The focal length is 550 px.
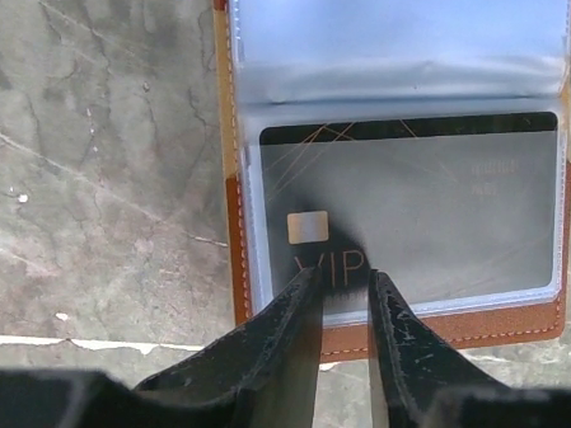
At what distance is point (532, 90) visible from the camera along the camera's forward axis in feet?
0.486

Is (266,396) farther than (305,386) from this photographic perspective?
No

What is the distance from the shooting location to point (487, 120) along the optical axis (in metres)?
0.148

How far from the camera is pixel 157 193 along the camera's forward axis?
161 millimetres

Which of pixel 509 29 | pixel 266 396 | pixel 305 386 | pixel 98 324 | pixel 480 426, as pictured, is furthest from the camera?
pixel 98 324

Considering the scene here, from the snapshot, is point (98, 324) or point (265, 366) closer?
point (265, 366)

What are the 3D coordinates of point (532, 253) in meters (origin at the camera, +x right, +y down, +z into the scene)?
(0.075, 0.012, 0.158)

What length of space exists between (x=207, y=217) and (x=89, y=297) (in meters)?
0.042

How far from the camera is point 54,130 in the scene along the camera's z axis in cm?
15.3

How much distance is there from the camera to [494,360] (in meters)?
0.193

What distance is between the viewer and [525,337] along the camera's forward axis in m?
0.165

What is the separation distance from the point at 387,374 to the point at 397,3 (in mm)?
98

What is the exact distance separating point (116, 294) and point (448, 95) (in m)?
0.111

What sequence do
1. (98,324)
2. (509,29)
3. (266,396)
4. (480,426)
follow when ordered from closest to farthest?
(480,426) < (266,396) < (509,29) < (98,324)

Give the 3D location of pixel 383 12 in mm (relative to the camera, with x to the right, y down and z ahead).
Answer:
(25, -52, 138)

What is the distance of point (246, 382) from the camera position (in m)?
0.076

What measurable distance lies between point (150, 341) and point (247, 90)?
0.273ft

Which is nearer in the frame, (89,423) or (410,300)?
(89,423)

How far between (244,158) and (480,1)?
0.074 meters

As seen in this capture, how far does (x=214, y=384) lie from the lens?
7.6cm

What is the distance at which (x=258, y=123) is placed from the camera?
14.5 centimetres

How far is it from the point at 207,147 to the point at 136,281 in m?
0.045

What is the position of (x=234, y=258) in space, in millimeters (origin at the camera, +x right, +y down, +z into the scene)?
(-13, 12, 155)
